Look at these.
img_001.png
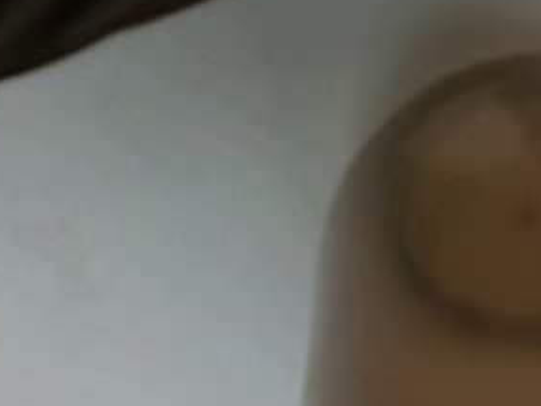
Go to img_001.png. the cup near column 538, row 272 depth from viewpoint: 17.4 centimeters
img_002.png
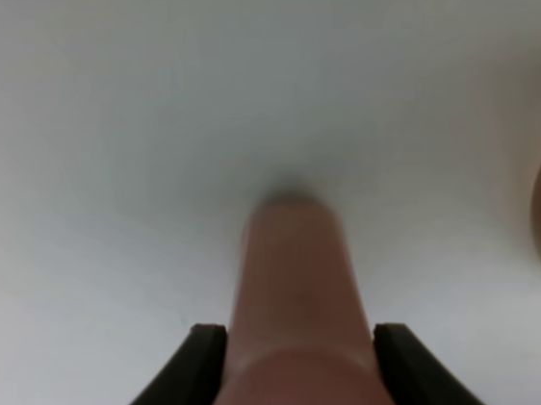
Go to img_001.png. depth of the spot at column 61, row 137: 16.7 centimeters
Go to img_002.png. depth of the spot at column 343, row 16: 14.5 centimeters
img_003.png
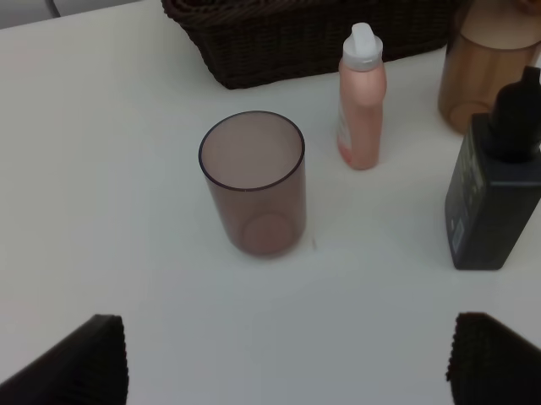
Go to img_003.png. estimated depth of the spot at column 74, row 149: 48.5 centimeters
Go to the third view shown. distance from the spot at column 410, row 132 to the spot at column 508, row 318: 18.7 centimeters
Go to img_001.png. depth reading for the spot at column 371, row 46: 15.9 centimeters
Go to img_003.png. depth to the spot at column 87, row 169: 47.1 centimeters
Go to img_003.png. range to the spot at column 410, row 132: 48.0 centimeters
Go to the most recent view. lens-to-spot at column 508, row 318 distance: 37.4 centimeters
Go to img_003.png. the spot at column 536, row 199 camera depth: 30.3 centimeters
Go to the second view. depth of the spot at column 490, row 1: 14.5 centimeters
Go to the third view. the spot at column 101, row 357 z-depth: 9.7 centimeters
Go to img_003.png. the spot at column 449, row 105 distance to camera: 45.6 centimeters
